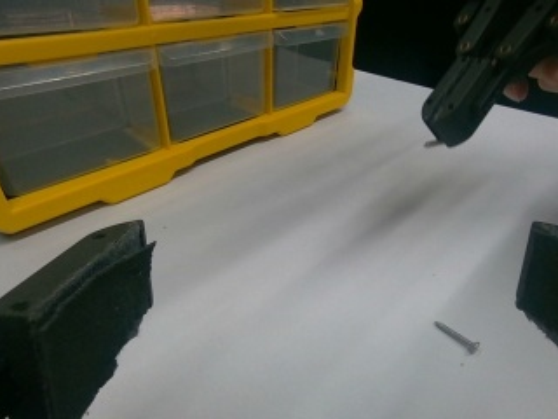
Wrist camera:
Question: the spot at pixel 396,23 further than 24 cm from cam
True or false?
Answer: true

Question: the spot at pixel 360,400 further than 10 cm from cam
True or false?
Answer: true

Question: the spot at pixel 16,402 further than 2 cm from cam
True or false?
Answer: true

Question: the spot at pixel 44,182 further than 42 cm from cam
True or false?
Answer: false

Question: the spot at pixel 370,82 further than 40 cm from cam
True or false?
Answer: true

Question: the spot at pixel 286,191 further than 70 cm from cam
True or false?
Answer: false

